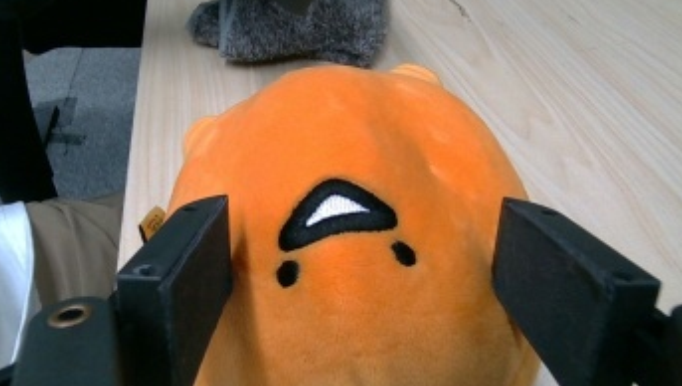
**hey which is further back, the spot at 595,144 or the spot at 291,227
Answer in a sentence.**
I think the spot at 595,144.

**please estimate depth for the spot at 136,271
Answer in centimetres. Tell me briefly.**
6.4 centimetres, roughly.

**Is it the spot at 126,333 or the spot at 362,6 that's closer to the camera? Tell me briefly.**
Should be the spot at 126,333.

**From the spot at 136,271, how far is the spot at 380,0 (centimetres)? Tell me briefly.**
Approximately 32.3 centimetres.

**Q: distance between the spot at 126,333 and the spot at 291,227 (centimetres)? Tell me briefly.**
Approximately 3.8 centimetres.

